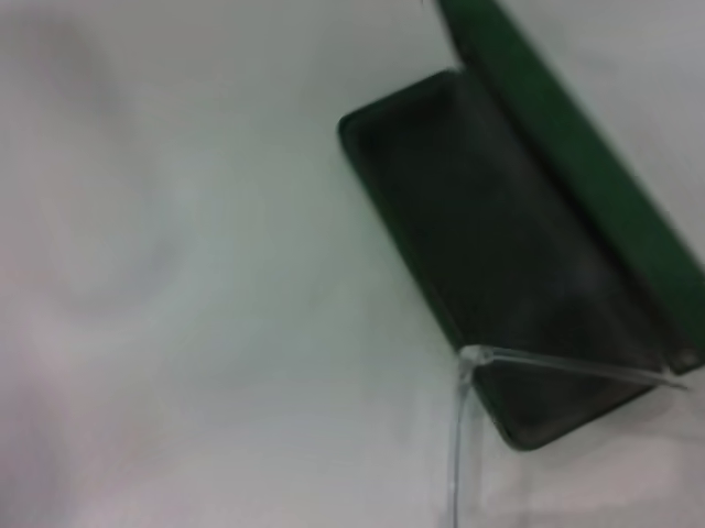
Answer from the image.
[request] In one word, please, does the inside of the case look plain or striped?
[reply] Plain
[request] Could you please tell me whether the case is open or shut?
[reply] It is open
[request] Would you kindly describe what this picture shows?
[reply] A dark green hinged case with a black interior lies open on a whitish surface, with a clear, thin-edged object overlapping its lower end.
[request] I want to know how far the point at column 617, row 132 is from the camera.
[reply] Approx. 12.8 in
